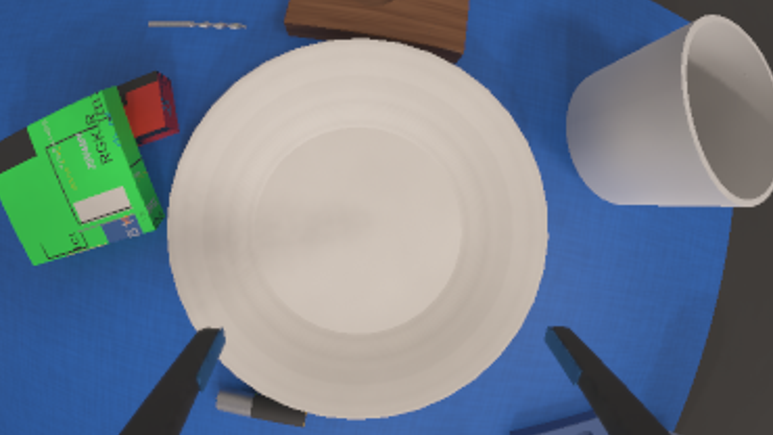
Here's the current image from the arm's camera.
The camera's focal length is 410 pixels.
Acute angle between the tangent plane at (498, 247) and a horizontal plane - 30°
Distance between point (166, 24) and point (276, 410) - 22.7 cm
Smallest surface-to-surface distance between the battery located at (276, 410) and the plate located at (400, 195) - 1.3 cm
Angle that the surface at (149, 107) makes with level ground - 1°
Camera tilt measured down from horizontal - 84°
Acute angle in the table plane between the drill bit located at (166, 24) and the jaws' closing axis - 7°
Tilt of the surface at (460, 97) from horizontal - 30°
